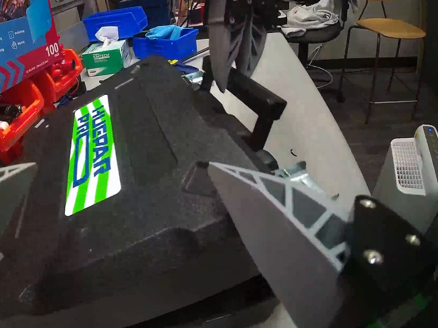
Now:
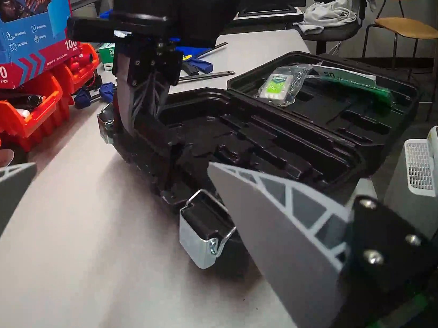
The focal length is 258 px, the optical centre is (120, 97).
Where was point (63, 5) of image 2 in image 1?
[44, 9]
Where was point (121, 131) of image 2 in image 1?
moved
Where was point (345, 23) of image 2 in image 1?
[327, 25]
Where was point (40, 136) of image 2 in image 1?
[20, 149]
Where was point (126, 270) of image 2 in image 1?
hidden
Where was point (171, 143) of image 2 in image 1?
moved
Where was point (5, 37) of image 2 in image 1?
out of view
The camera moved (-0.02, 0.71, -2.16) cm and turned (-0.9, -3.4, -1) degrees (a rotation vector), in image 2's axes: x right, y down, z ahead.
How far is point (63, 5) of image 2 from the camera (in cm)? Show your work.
In image 1: (44, 9)
Lens distortion: small
With the camera's turn undone = (44, 9) rotated by (0.9, 3.4, 1) degrees = (62, 5)
Parallax in x = 62 - 63 = -1 px, too small to triangulate
Depth by eye: about 44.3 cm
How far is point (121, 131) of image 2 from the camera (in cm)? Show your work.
In image 1: it moved, so can't triangulate
Depth by eye: about 27.7 cm
